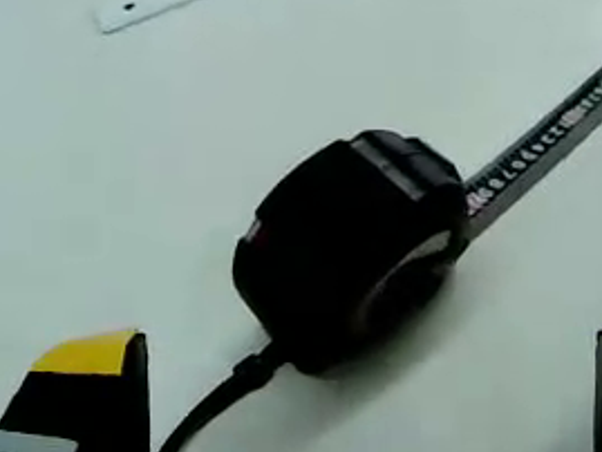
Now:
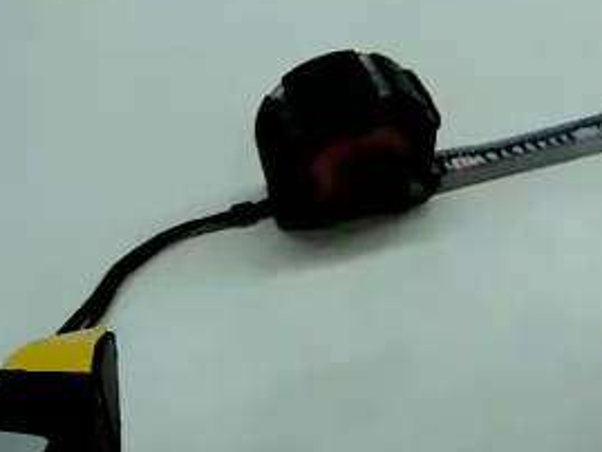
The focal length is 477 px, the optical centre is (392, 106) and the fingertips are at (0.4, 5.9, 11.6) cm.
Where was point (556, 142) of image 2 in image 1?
[549, 139]
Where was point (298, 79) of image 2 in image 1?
[283, 204]
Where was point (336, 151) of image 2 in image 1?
[375, 289]
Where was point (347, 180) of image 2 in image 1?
[380, 304]
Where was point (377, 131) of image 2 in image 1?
[419, 246]
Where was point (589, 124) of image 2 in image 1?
[570, 105]
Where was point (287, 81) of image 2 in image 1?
[266, 210]
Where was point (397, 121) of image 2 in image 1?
[437, 222]
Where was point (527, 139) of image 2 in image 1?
[520, 148]
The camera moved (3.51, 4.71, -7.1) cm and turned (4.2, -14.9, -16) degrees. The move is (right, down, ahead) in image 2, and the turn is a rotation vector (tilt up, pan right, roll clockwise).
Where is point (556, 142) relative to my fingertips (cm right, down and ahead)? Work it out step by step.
Same point in image 1: (549, 139)
Lens distortion: small
Without the rotation = (549, 139) rotated by (-4.2, 14.9, 16) degrees = (681, 248)
Parallax in x = 681 - 556 = 125 px
Pixels from centre = 681 - 392 = 289 px
Depth = (focal length · move right - pixels from centre · move ahead) / parallax = (477 · 3.51 - 289 · (-7.1)) / 125 = (1674.27 - (-2051.9)) / 125 = 3726.17 / 125 = 29.8 cm
Right of the camera ≈ 10.7 cm
Down from the camera ≈ 2.4 cm
From the fingertips = (right, down, depth) - fingertips = (10.7, 2.4, 29.8) - (0.4, 5.9, 11.6) = (10.3, -3.5, 18.2) cm
Between the fingers? no
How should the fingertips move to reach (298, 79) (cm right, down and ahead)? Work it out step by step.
Same point in image 1: (283, 204)
Lens distortion: small
Without the rotation = (283, 204) rotated by (-4.2, 14.9, 16) degrees = (380, 221)
Parallax in y = 221 - 79 = 142 px
Pixels from centre = 221 - 106 = 115 px
Depth = (focal length · move down - pixels from centre · move ahead) / parallax = (477 · 4.71 - 115 · (-7.1)) / 142 = (2246.67 - (-816.5)) / 142 = 3063.17 / 142 = 21.6 cm
Right of the camera = (x - centre x) · depth / focal length = (298 - 392) · 21.6 / 477 = -4.3 cm
Down from the camera = (y - centre y) · depth / focal length = (79 - 106) · 21.6 / 477 = -1.2 cm
From the fingertips = (right, down, depth) - fingertips = (-4.3, -1.2, 21.6) - (0.4, 5.9, 11.6) = (-4.7, -7.1, 10.0) cm
Between the fingers? no
